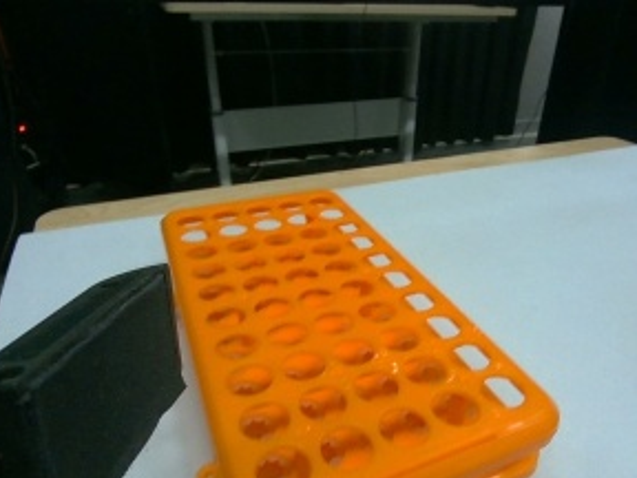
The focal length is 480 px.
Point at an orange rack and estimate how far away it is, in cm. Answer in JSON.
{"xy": [381, 421], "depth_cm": 17.8}
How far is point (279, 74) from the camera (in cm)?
191.6
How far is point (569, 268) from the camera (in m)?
0.37
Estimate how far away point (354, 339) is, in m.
0.22
